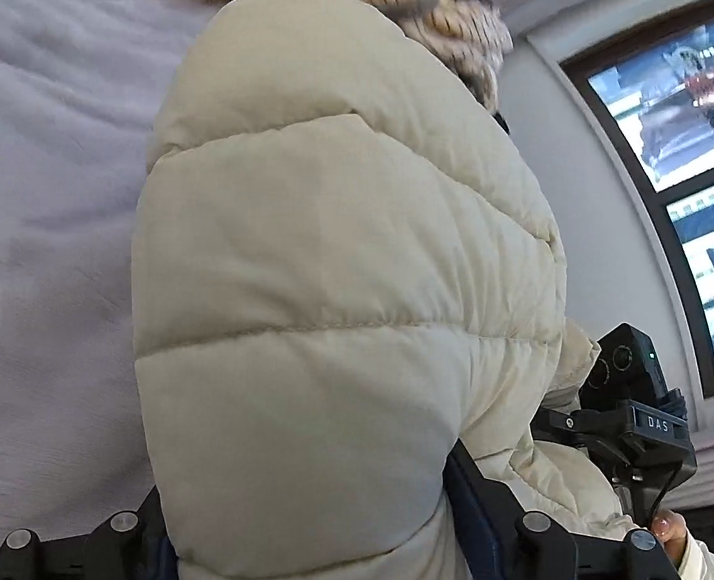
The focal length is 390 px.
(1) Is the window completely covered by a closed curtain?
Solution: No
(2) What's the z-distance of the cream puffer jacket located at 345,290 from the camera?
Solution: Its depth is about 3.2 inches.
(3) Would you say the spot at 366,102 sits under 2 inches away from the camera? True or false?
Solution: False.
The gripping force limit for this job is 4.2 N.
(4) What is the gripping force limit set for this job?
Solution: 4.2 N
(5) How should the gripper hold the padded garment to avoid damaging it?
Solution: Grip it gently, without snagging the fabric
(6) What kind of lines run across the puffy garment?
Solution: Stitched quilting seams
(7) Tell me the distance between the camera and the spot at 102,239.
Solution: Approximately 6.6 inches.
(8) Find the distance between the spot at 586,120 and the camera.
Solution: 41.5 inches, roughly.
